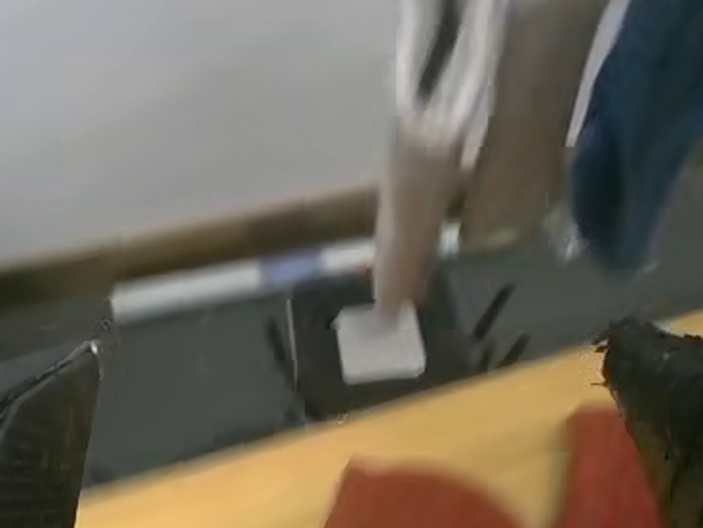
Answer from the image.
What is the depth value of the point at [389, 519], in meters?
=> It's roughly 0.253 m from the lens.
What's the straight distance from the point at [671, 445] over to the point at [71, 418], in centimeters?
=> Around 6.9 cm.
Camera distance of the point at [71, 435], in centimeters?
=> Somewhere near 8.4 cm.
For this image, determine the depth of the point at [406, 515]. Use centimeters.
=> Close to 25.5 cm.
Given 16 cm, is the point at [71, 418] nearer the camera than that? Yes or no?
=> Yes.
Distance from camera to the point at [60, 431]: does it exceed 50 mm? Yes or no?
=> Yes.
